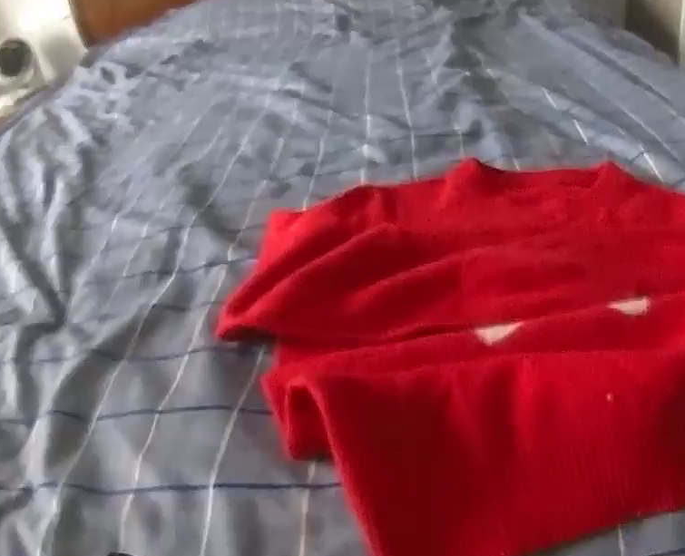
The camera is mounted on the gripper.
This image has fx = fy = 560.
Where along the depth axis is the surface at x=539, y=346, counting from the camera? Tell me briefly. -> The camera is 11.0 inches from the surface at x=539, y=346.
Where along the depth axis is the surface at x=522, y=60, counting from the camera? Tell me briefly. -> The camera is 34.8 inches from the surface at x=522, y=60.
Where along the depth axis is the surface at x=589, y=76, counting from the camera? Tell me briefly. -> The camera is 30.5 inches from the surface at x=589, y=76.
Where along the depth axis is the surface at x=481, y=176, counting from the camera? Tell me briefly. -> The camera is 19.0 inches from the surface at x=481, y=176.
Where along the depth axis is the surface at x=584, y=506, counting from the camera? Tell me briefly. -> The camera is 8.7 inches from the surface at x=584, y=506.
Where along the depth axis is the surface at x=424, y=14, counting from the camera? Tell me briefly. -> The camera is 50.2 inches from the surface at x=424, y=14.
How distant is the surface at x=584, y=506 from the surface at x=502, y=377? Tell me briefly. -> That's roughly 2.9 inches.
